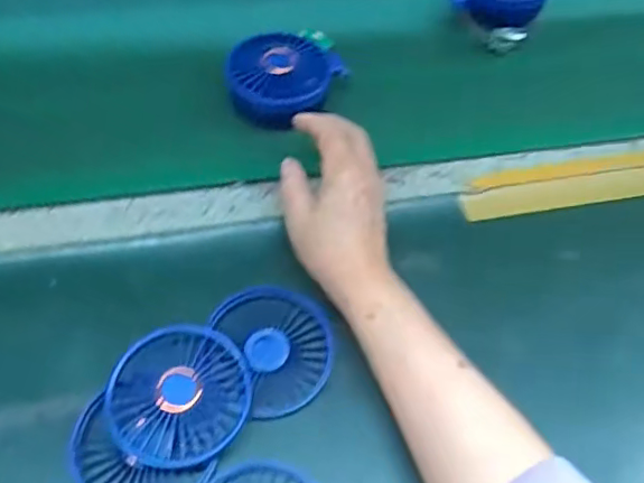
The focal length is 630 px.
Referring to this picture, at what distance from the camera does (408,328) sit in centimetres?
38.7

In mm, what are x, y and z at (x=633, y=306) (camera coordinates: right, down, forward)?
(233, 49, 472)

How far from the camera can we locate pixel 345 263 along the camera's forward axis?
0.407m

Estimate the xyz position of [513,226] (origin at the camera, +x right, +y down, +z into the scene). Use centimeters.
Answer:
(15.0, -1.1, 49.2)

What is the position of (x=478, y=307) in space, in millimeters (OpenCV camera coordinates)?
(116, 49, 465)

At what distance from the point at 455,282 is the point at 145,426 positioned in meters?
0.241

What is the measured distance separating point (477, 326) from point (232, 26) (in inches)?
29.06

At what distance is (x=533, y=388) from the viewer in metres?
0.437

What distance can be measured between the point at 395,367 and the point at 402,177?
0.185 meters

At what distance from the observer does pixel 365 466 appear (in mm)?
393

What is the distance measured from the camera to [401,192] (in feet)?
1.636

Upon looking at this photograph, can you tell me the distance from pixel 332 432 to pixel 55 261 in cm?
23.4

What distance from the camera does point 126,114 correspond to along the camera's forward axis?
1028 millimetres

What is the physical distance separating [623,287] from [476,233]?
11.6 centimetres

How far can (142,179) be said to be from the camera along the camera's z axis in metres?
1.048

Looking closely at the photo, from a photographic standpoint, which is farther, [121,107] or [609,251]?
[121,107]

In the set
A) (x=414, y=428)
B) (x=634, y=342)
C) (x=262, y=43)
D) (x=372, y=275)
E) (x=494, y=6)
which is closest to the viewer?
(x=414, y=428)

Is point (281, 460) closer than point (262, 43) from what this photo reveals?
Yes

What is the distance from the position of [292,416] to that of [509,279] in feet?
0.637

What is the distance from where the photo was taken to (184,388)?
38.7cm

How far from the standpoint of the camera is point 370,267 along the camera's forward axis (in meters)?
0.405

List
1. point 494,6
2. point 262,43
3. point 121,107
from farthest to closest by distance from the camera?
point 121,107 > point 494,6 > point 262,43

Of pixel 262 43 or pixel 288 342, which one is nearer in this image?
pixel 288 342
